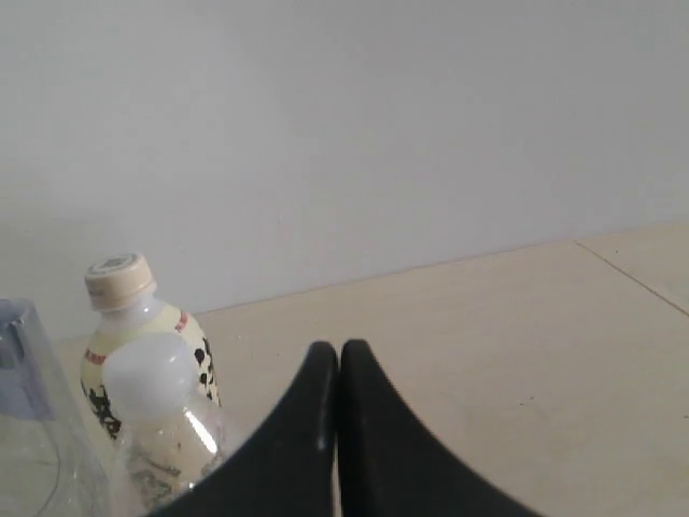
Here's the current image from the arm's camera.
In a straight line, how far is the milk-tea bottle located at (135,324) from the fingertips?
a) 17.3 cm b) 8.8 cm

a) 17.3 cm

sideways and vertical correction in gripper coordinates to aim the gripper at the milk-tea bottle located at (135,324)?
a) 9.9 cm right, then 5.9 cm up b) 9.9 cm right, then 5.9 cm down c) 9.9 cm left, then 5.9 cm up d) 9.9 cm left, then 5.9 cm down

d) 9.9 cm left, then 5.9 cm down

